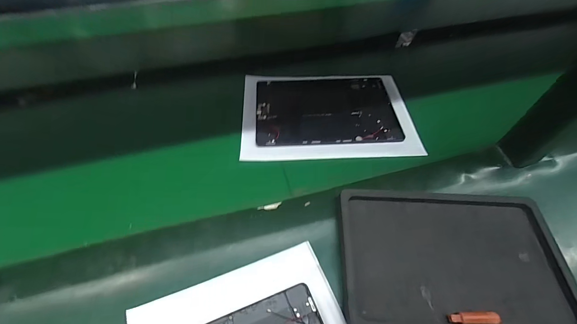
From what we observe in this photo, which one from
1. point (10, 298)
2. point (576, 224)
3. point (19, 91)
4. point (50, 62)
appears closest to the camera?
point (10, 298)

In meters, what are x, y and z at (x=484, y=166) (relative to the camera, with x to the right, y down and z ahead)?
(0.282, 0.006, 0.394)

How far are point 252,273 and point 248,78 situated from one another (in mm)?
356

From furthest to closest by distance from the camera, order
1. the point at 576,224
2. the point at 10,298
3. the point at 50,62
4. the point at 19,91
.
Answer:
1. the point at 50,62
2. the point at 19,91
3. the point at 576,224
4. the point at 10,298

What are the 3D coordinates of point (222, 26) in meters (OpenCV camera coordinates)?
(-0.210, -0.430, 0.869)

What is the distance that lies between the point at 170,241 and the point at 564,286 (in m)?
0.442

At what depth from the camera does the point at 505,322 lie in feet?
0.903

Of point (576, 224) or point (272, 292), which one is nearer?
point (272, 292)

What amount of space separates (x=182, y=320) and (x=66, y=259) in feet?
0.523

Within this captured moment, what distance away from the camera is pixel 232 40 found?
0.901 metres

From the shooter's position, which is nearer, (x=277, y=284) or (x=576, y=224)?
(x=277, y=284)

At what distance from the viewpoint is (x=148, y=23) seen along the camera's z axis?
2.588ft

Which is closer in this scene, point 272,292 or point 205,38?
point 272,292

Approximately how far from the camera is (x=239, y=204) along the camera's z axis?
50.7 cm

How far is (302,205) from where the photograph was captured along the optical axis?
1.189ft

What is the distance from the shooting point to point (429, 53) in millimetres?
641

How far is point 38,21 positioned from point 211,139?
584 millimetres

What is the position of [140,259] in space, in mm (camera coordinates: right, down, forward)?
(-170, 111, 314)

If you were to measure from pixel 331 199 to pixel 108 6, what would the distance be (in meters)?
0.769

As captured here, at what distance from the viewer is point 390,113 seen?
1.531 feet

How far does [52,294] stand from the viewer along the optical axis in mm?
294

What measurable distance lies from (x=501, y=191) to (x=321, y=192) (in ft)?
0.834

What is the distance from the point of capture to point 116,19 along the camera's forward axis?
741mm
